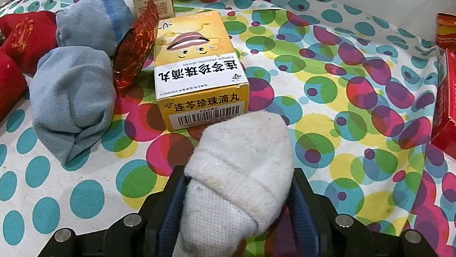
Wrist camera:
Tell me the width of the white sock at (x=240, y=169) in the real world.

That'd be about 4.0 cm.

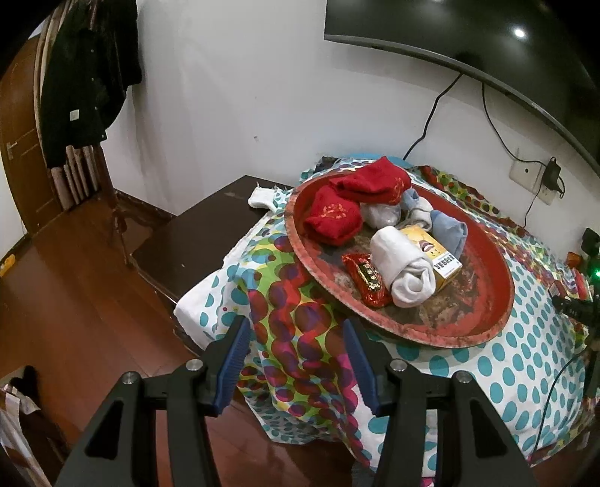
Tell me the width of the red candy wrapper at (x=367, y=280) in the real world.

That'd be about 2.5 cm.

